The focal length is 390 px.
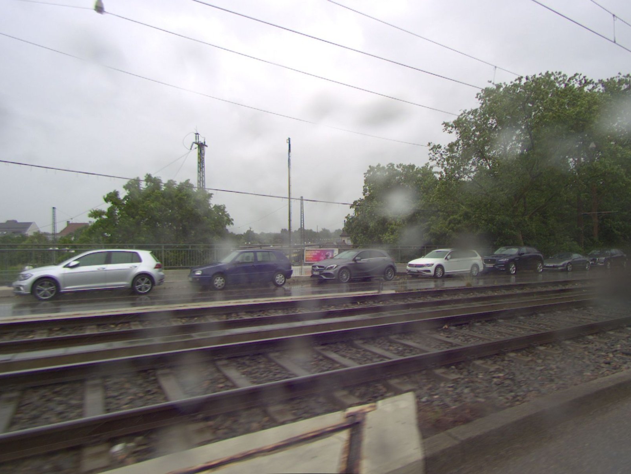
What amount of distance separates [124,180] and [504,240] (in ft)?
105

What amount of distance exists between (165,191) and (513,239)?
95.7ft

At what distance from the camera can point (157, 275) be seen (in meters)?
13.2

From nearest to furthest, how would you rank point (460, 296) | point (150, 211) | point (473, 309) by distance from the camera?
point (473, 309) < point (460, 296) < point (150, 211)

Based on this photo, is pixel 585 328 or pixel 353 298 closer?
pixel 585 328

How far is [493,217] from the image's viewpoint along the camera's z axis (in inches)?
1413

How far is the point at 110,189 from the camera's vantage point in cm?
2423

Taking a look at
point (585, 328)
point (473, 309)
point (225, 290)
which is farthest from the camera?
point (225, 290)

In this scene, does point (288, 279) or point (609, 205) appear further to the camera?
point (609, 205)

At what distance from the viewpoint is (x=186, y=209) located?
2321 cm

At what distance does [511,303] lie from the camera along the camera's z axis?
8.64 meters

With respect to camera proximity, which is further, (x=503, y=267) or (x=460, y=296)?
(x=503, y=267)

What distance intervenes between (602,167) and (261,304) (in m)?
33.5

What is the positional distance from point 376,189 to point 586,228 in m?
30.1

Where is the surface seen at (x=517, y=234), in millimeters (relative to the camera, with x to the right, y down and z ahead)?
(18442, -246, 35455)

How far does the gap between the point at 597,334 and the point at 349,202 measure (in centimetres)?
6770

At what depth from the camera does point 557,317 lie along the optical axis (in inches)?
289

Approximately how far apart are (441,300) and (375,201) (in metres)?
52.9

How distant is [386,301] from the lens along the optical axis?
812 centimetres

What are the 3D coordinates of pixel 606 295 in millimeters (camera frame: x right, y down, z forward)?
(7372, 1428, 9786)

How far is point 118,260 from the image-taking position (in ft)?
41.0

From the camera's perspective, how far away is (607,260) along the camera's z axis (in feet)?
94.1

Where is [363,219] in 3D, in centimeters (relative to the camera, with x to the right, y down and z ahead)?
(864, -307, 6989)
